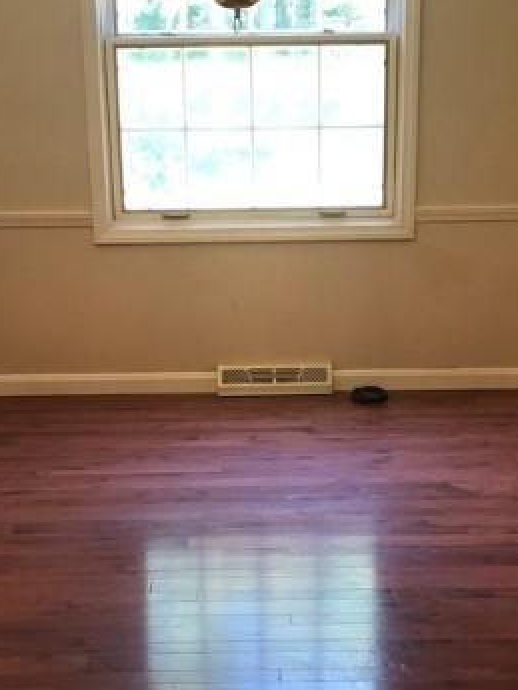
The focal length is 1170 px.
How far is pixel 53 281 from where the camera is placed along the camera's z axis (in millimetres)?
5166

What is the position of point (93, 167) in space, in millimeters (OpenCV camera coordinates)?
(-706, -755, 5028)

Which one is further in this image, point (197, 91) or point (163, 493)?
point (197, 91)

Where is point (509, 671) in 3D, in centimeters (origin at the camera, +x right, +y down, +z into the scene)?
(63, 82, 288)

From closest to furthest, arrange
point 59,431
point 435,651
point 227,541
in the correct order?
point 435,651, point 227,541, point 59,431

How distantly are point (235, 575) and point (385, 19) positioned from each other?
263 centimetres

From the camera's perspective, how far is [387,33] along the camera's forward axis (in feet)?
16.2

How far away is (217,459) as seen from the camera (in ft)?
14.6

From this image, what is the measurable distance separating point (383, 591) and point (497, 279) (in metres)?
2.21

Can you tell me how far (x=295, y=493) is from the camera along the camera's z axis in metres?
4.08

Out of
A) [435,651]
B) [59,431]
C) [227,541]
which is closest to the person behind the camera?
[435,651]

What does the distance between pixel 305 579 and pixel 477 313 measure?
7.03 ft

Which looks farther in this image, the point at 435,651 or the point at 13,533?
the point at 13,533

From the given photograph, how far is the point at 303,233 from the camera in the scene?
5106 mm

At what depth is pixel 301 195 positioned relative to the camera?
5.14 meters

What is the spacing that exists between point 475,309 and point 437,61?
1079 millimetres

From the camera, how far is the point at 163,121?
5046 mm

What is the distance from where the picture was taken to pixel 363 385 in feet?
17.2

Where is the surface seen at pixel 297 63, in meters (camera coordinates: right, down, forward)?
(0.16, -1.19, 4.99)

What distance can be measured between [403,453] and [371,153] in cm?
139

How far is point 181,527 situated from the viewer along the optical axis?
3.80 metres

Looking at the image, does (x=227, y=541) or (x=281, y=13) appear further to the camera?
(x=281, y=13)

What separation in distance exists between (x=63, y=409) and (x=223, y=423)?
29.1 inches
